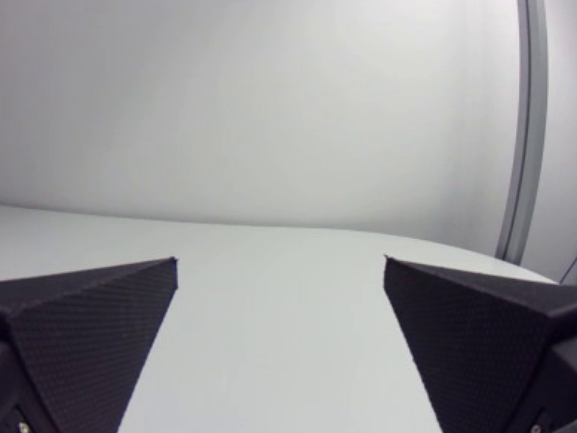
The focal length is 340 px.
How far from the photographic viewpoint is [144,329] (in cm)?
9.0

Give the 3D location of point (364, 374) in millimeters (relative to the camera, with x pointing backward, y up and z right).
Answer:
(-339, -176, 83)

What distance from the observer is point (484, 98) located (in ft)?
2.470

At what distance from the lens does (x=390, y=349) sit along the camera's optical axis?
379 mm

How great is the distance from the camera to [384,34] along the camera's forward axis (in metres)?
0.693

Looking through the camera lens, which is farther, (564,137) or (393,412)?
(564,137)

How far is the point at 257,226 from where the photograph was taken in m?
0.822

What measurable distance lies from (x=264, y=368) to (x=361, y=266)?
1.043 ft

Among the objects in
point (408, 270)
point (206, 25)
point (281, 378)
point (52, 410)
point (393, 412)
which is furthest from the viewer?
point (206, 25)

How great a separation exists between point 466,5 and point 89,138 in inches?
40.93

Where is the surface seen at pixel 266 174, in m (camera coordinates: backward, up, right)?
(-0.782, 0.098, -0.052)

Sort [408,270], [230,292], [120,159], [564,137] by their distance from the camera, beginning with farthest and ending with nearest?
[564,137]
[120,159]
[230,292]
[408,270]

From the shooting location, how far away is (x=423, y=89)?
2.425ft

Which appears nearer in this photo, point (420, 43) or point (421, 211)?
point (420, 43)

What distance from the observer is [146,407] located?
26.6cm

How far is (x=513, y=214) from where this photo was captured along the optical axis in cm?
61.1

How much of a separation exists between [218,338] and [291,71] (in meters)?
0.581

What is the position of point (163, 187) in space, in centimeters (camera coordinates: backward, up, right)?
(-77.6, 6.6, -30.0)

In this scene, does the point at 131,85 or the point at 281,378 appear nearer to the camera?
the point at 281,378

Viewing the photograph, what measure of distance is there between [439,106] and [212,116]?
0.556 metres

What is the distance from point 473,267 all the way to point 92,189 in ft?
2.961

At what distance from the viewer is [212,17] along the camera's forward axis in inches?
25.86

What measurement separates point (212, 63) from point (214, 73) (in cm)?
2.5
